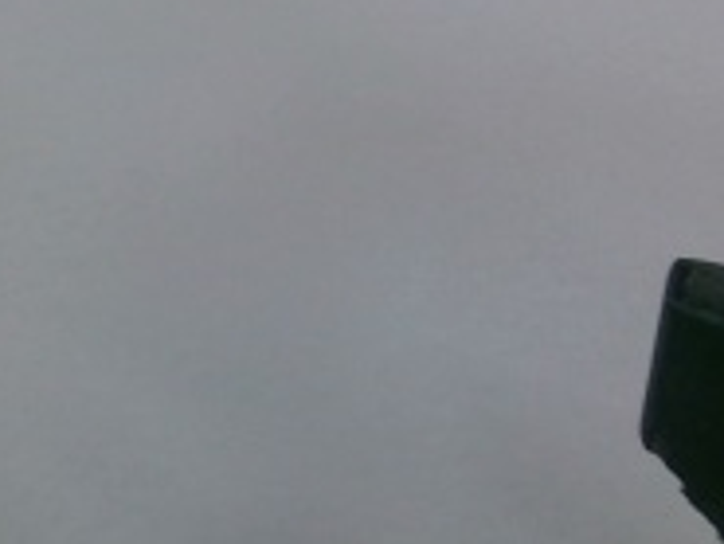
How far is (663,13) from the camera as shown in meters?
0.323

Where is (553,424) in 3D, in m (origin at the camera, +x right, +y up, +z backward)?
(0.035, -0.029, -0.176)

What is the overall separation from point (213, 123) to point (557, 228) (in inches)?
3.71

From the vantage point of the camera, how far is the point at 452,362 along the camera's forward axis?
184 mm

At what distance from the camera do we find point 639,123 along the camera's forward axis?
0.870 feet

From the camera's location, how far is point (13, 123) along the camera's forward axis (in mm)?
224

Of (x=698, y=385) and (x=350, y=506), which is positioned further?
(x=350, y=506)

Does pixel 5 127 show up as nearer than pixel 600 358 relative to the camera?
No

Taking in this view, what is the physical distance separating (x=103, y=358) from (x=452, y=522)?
7.3 cm

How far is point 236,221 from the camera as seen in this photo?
0.679 ft

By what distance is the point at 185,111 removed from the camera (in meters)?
0.238

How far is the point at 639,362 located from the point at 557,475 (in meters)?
0.038

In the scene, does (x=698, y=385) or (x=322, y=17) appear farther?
(x=322, y=17)

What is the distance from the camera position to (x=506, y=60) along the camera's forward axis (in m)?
0.284

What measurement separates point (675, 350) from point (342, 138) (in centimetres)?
15.0

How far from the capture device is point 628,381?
0.188m

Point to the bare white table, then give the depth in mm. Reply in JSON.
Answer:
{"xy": [232, 17], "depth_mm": 285}

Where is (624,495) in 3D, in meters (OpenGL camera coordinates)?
(0.045, -0.040, -0.167)
